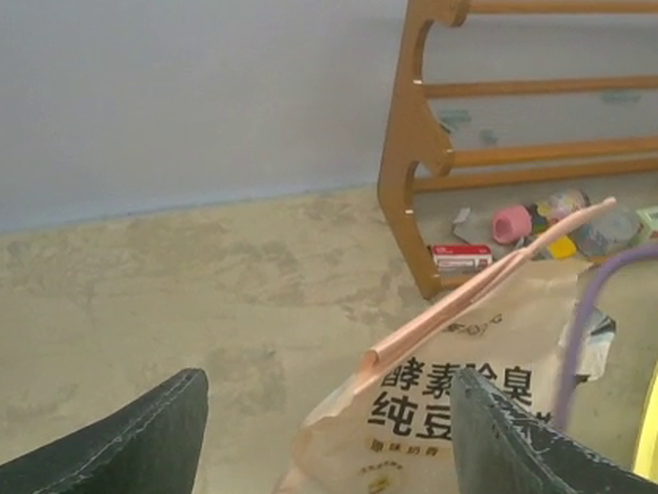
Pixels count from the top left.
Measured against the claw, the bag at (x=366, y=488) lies right.
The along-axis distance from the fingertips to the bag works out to 86 millimetres.
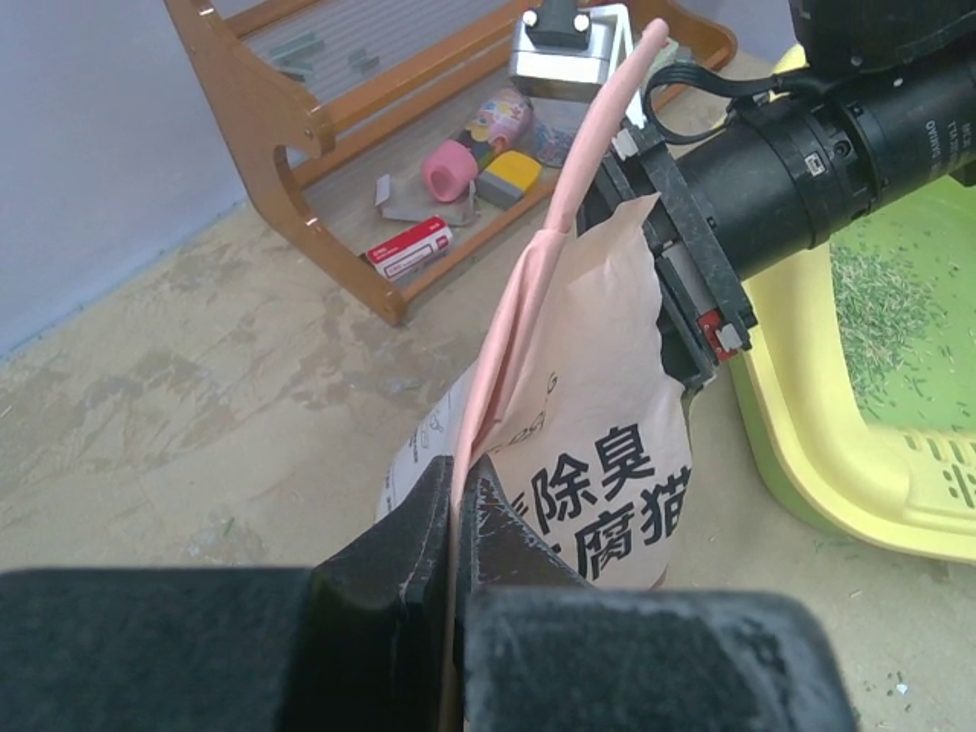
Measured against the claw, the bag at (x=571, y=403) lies right.
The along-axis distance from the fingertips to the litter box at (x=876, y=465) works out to 84 millimetres.
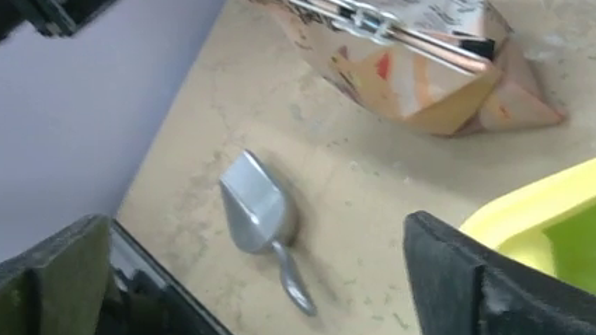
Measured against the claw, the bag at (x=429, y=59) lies right.
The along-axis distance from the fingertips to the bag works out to 223 millimetres.
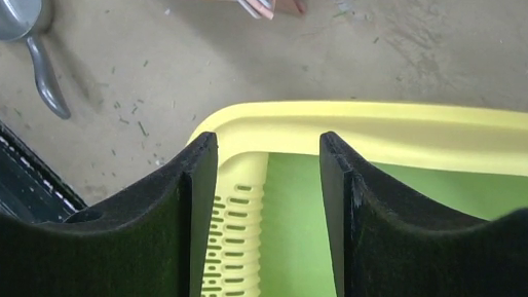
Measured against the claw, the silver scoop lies left.
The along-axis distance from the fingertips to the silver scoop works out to 279 millimetres.
